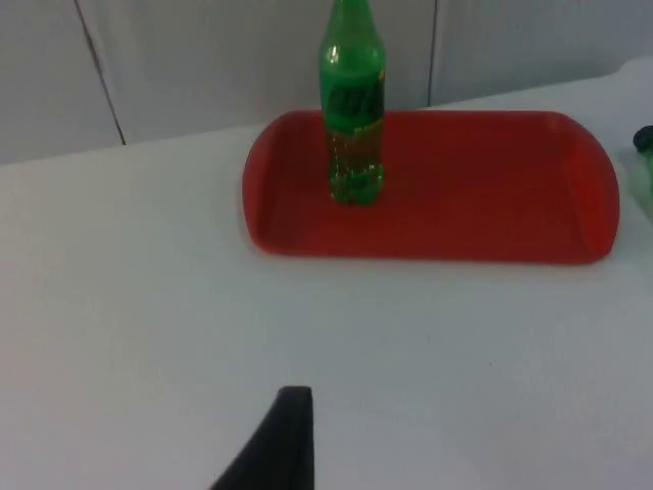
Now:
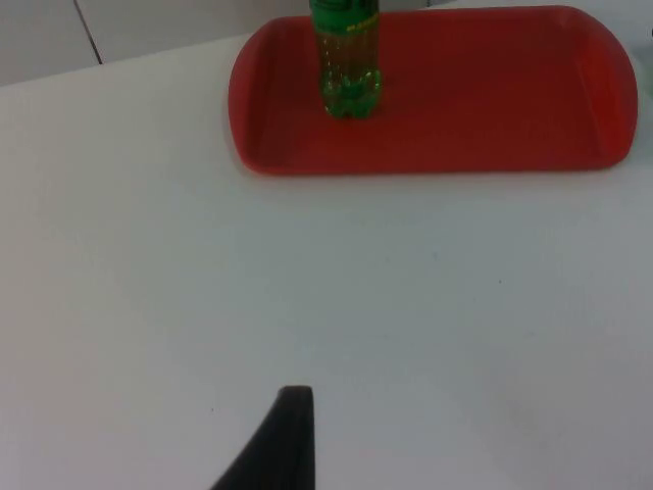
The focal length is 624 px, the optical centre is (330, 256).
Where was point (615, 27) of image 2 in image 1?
[600, 132]
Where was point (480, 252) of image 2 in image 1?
[472, 338]
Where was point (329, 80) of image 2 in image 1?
[335, 171]
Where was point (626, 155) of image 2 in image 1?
[609, 252]
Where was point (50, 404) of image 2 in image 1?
[58, 469]
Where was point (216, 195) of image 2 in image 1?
[226, 272]
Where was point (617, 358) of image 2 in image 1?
[599, 446]
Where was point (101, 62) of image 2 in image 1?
[124, 143]
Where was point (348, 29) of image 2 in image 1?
[355, 130]
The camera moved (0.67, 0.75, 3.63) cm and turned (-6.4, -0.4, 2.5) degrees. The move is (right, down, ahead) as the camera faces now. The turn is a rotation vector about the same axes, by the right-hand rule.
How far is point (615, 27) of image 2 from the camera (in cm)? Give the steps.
In image 1: (600, 132)
Lens distortion: small
Without the rotation = (600, 132) rotated by (6.4, 0.4, -2.5) degrees = (606, 45)
Disparity in y = 45 - 27 = 18 px
Pixels from centre = 45 - 256 = -211 px
Depth = (focal length × move down - pixels from centre × move ahead) / disparity = (624 × 0.75 - (-211) × 3.63) / 18 = (468 - (-765.93)) / 18 = 1233.93 / 18 = 68.6 cm
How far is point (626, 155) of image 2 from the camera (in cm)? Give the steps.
In image 1: (609, 252)
Lens distortion: small
Without the rotation = (609, 252) rotated by (6.4, 0.4, -2.5) degrees = (615, 169)
Disparity in y = 169 - 155 = 14 px
Pixels from centre = 169 - 256 = -87 px
Depth = (focal length × move down - pixels from centre × move ahead) / disparity = (624 × 0.75 - (-87) × 3.63) / 14 = (468 - (-315.81)) / 14 = 783.81 / 14 = 56.0 cm
